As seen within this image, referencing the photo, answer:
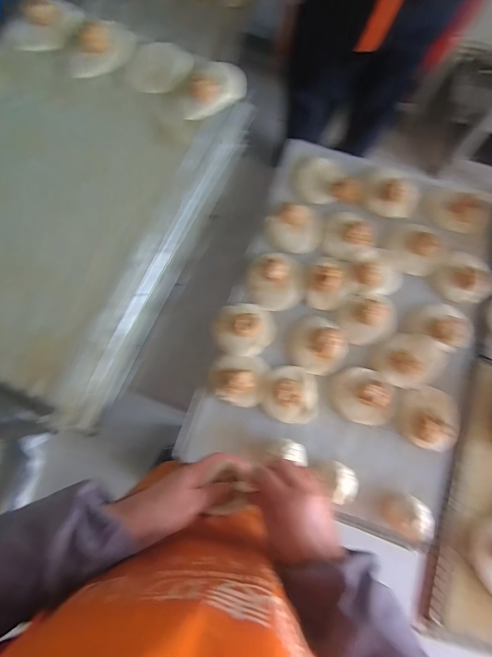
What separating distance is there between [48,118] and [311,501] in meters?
0.670

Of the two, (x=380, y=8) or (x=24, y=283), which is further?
(x=380, y=8)

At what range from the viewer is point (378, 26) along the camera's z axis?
757mm

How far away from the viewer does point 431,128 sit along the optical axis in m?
1.479

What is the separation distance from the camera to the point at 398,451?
1.882ft

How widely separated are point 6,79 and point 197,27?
0.542 meters

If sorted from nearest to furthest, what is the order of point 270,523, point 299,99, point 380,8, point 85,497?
point 85,497 → point 270,523 → point 380,8 → point 299,99

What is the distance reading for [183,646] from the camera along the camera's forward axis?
0.731 ft

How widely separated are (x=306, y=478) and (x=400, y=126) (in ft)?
5.176

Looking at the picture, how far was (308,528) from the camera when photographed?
363mm

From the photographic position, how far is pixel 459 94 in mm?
1368

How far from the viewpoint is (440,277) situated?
63.4cm

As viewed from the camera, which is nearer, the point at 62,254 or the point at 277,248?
the point at 62,254

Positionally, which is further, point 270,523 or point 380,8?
point 380,8

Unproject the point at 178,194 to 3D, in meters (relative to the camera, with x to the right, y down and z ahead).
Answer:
(-0.108, -0.214, 0.579)

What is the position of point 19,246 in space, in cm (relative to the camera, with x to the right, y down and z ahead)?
(-32.1, -11.7, 51.5)

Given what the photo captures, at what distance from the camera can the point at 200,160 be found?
58.9 centimetres

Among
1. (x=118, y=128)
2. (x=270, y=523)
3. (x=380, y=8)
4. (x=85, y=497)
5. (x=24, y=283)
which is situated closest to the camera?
(x=85, y=497)

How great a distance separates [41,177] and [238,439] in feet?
1.626

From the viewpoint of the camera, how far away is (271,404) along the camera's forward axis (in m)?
0.572

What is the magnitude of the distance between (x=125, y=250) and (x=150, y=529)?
1.206 ft

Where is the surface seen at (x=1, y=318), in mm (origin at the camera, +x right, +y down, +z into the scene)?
(-345, -14, 514)

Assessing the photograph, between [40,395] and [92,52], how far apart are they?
0.551 m
